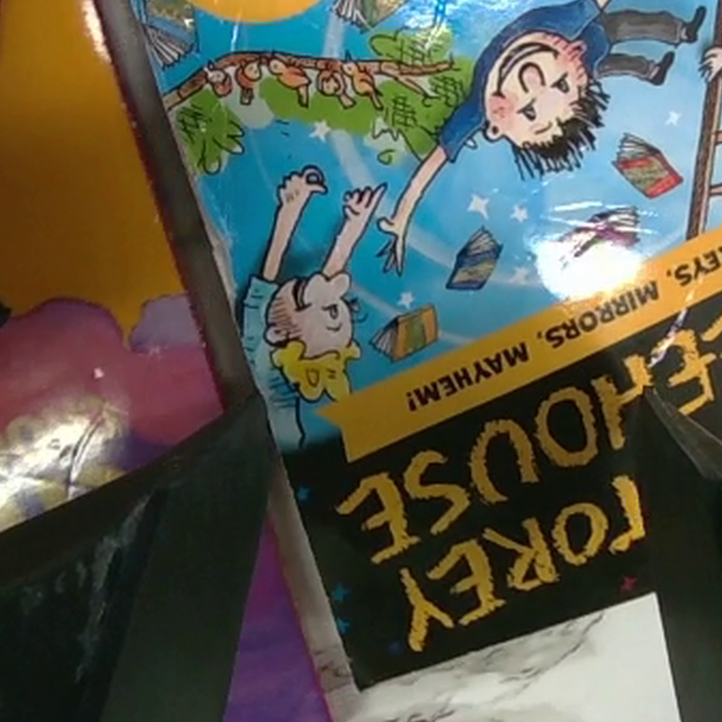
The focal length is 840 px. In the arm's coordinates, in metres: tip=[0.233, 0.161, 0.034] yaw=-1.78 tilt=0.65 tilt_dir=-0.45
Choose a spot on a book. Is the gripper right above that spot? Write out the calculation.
Book: at (620, 116)
Where the gripper would land: (449, 420)
Error right in the picture: about 0.031 m
Error up in the picture: about 0.053 m
Picture right, in the arm's axes = (cos(yaw), sin(yaw)) = (cos(-1.78), sin(-1.78)) = (-0.208, -0.978)
Picture up, in the arm's axes = (-sin(yaw), cos(yaw)) = (0.978, -0.208)
Move = error right * picture right + error up * picture up = 0.031 * (-0.208, -0.978) + 0.053 * (0.978, -0.208) = (0.045, -0.041) m
New position = tip + move = (0.233, 0.161) + (0.045, -0.041) = (0.278, 0.120) m
Length of the move = sqrt(0.045^2 + (-0.041)^2) = 0.061 m
Lined up (within 0.02 m)? 0.061 >= 0.02, so no
